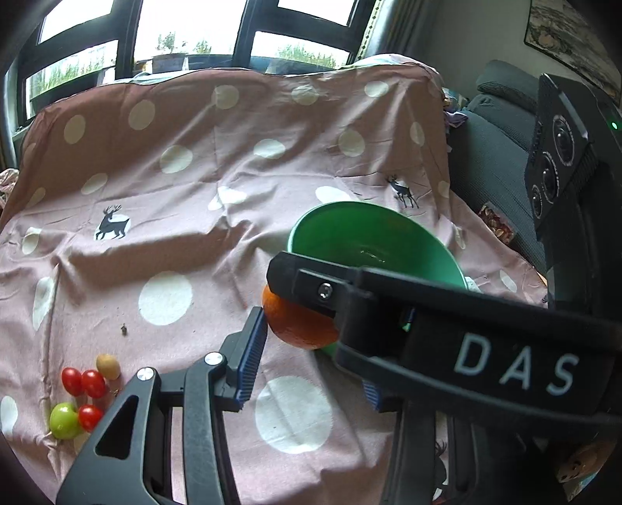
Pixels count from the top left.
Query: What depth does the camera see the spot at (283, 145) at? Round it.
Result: Roughly 48 cm from the viewpoint.
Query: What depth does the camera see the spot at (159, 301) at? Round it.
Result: Roughly 22 cm from the viewpoint.
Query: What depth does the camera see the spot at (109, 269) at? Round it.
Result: Roughly 21 cm from the viewpoint.
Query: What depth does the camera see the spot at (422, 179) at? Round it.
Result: Roughly 53 cm from the viewpoint.
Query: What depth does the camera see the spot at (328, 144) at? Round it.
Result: Roughly 51 cm from the viewpoint.
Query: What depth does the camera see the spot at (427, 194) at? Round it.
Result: Roughly 53 cm from the viewpoint.
